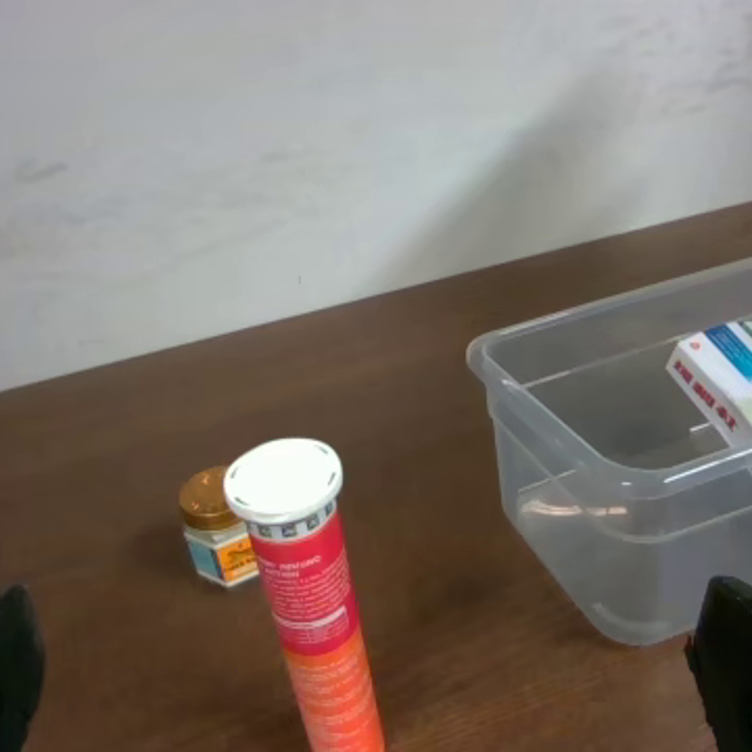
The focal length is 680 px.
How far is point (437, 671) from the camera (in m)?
0.289
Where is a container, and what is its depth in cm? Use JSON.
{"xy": [644, 512], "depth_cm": 24.5}
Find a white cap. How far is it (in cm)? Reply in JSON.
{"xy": [280, 481], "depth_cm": 18.3}
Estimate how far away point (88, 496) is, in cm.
43.9
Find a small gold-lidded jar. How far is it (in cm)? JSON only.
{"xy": [216, 531], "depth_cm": 33.1}
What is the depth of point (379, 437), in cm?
45.0
